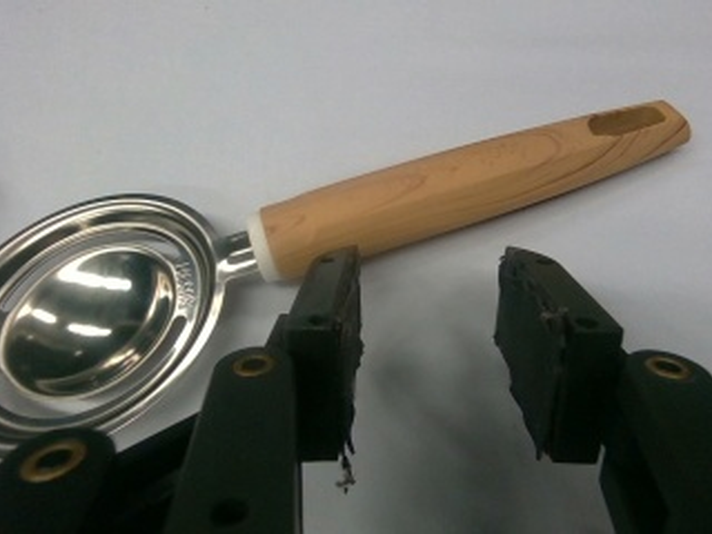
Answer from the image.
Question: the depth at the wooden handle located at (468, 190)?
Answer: Looks like 12.2 centimetres.

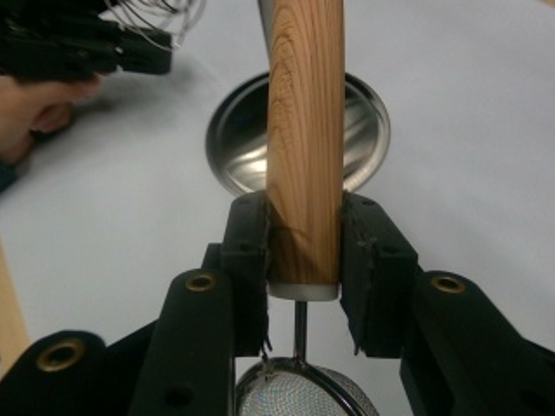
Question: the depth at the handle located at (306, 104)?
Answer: Looks like 10.3 centimetres.

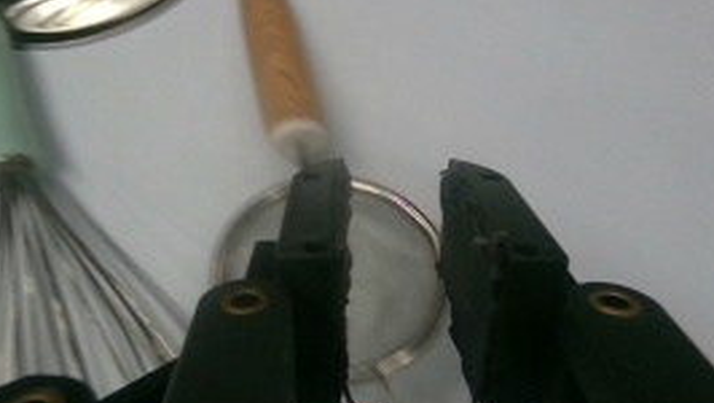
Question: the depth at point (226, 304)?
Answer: Looks like 7.5 centimetres.

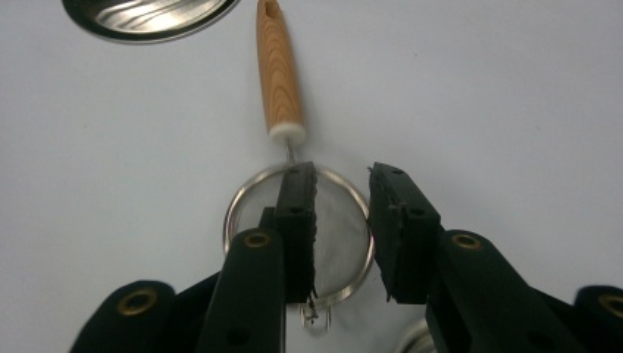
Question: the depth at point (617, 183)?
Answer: Looks like 18.4 centimetres.

